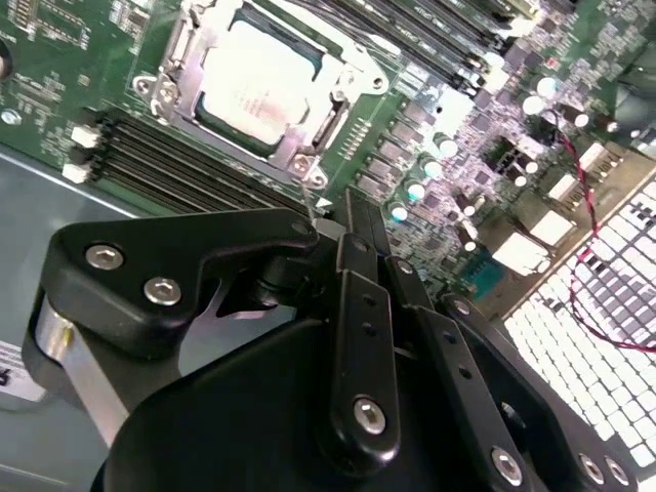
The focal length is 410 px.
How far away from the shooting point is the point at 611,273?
0.559 feet

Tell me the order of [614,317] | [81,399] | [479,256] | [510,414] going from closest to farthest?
[81,399], [510,414], [614,317], [479,256]

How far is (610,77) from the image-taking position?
0.187m

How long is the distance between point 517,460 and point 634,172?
0.168 meters

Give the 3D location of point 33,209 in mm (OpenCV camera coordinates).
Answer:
(-157, -18, 214)

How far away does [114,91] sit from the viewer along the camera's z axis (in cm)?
19.2

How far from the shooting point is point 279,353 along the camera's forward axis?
0.258 feet

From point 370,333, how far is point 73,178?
179mm

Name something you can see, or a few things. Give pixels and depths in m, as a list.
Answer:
- cpu (253, 81): 0.181 m

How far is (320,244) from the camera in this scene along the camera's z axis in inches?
4.77

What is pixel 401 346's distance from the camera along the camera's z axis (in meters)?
0.102

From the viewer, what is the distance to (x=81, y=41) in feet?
0.594

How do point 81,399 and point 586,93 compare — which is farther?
point 586,93

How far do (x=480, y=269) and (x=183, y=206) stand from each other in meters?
0.170

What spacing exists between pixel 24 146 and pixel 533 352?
0.893 feet

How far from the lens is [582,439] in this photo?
0.284 feet

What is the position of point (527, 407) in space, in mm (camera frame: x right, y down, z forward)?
(47, 39, 95)

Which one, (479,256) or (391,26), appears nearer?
(391,26)
